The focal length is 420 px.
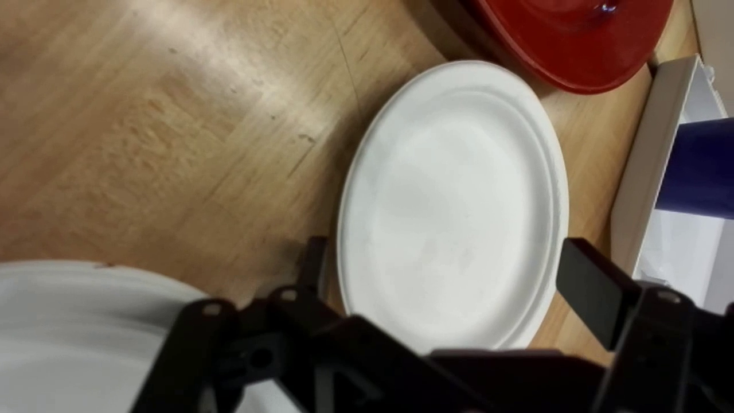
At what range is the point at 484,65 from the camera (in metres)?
0.185

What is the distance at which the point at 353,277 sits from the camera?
0.155m

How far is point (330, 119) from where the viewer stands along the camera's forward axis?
16.0 centimetres

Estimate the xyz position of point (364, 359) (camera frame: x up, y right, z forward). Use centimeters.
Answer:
(-3.0, 0.0, 8.3)

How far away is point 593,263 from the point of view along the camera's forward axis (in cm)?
13.6

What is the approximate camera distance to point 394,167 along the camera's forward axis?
0.577 feet

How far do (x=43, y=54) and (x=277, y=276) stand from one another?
93 mm

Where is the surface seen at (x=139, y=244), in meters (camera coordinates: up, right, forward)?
(-0.011, -0.068, 0.125)

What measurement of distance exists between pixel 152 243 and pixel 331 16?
102 mm

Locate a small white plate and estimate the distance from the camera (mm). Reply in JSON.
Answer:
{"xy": [447, 212], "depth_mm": 198}

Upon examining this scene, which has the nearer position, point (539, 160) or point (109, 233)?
point (109, 233)

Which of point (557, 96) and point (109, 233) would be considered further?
point (557, 96)

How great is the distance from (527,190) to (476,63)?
0.080 metres

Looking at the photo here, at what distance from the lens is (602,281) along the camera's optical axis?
13.0cm

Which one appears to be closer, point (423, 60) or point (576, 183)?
point (423, 60)

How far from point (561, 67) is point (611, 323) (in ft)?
0.429

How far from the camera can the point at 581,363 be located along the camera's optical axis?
0.302ft

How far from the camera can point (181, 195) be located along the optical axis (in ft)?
0.431
